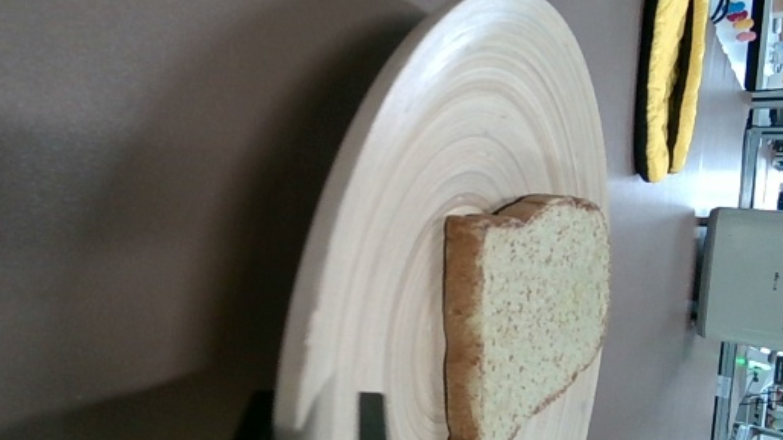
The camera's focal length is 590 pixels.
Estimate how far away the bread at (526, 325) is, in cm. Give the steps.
True size ≈ 11.4 cm
Edges: (526, 197), (526, 424)
Size in the image = 424 - 197 = 227 px
Depth = focal length * true size / size in the image = 590 * 11.4 / 227 = 29.6 cm
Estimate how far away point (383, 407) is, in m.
0.150
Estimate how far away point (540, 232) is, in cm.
28.8
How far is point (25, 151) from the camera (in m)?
0.134
